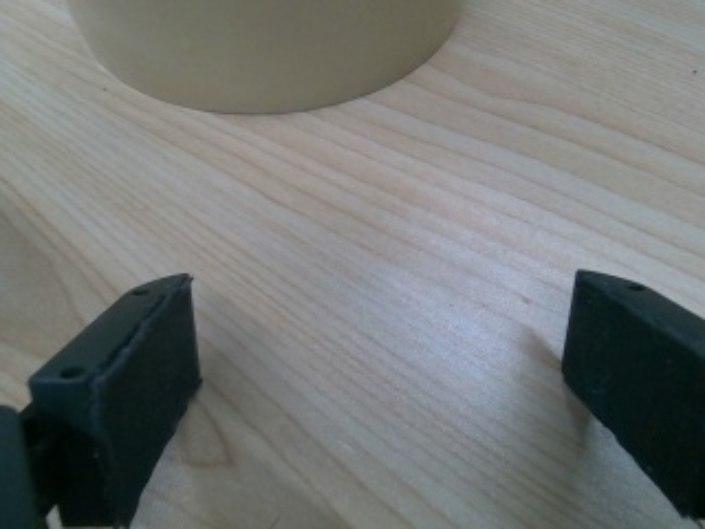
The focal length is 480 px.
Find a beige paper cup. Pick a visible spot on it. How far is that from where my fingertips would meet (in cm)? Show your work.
Where the fingertips would meet: at (377, 301), depth ≈ 11.2 cm
Beige paper cup: at (223, 56), depth ≈ 11.9 cm
Ahead = object depth - fingertip depth = 11.9 - 11.2 = 0.7 cm
Right of the fingertips ≈ -3.8 cm
Down from the fingertips ≈ -6.1 cm
Distance = √(ahead² + right² + down²) = √(0.7² + (-3.8)² + (-6.1)²) = 7.2 cm
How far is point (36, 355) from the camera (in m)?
0.102
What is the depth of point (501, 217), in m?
0.120
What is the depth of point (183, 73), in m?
0.127
